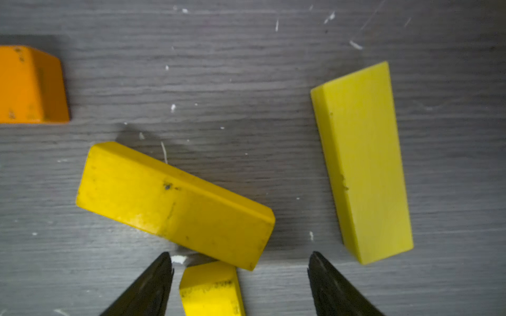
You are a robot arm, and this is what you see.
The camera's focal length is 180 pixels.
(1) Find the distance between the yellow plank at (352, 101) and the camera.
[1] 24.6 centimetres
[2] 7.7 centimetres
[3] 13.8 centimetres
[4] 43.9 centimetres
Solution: 2
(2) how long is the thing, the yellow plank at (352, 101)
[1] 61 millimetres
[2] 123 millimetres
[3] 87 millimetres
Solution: 3
